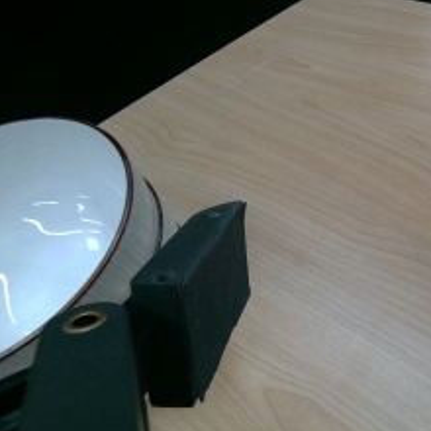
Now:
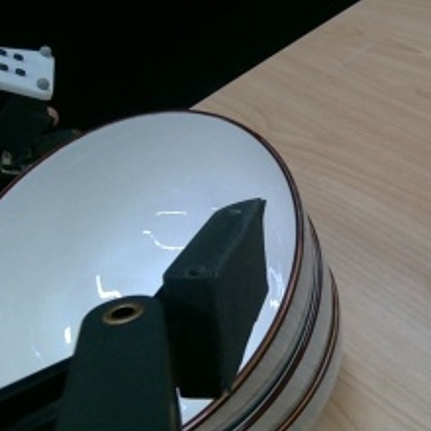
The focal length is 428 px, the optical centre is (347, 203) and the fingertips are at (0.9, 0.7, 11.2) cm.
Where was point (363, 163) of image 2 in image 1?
[251, 164]
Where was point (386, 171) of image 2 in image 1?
[270, 170]
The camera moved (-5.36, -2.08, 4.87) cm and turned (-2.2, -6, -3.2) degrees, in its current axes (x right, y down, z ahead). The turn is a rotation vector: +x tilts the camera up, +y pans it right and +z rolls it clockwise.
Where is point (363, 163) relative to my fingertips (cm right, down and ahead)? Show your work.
Match in image 1: (251, 164)
Lens distortion: small
With the camera's turn undone = (251, 164) rotated by (2.2, 6, 3.2) degrees = (300, 144)
Disparity in x = 300 - 363 = -63 px
Pixels from centre = 300 - 347 = -47 px
Depth = (focal length · move right - pixels from centre · move ahead) / disparity = (428 · (-5.36) - (-47) · 4.87) / (-63) = (-2294.08 - (-228.89)) / (-63) = -2065.19 / (-63) = 32.8 cm
Right of the camera = (x - centre x) · depth / focal length = (363 - 347) · 32.8 / 428 = 1.2 cm
Down from the camera = (y - centre y) · depth / focal length = (163 - 203) · 32.8 / 428 = -3.1 cm
From the fingertips = (right, down, depth) - fingertips = (1.2, -3.1, 32.8) - (0.9, 0.7, 11.2) = (0.3, -3.8, 21.6) cm
Would closing now pinch that exact spot? no
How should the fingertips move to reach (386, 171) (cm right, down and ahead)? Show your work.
Match in image 1: (270, 170)
Lens distortion: small
With the camera's turn undone = (270, 170) rotated by (2.2, 6, 3.2) degrees = (318, 151)
Disparity in x = 318 - 386 = -68 px
Pixels from centre = 318 - 347 = -29 px
Depth = (focal length · move right - pixels from centre · move ahead) / disparity = (428 · (-5.36) - (-29) · 4.87) / (-68) = (-2294.08 - (-141.23)) / (-68) = -2152.85 / (-68) = 31.7 cm
Right of the camera = (x - centre x) · depth / focal length = (386 - 347) · 31.7 / 428 = 2.9 cm
Down from the camera = (y - centre y) · depth / focal length = (171 - 203) · 31.7 / 428 = -2.4 cm
From the fingertips = (right, down, depth) - fingertips = (2.9, -2.4, 31.7) - (0.9, 0.7, 11.2) = (2.0, -3.1, 20.5) cm
Would closing now pinch that exact spot? no
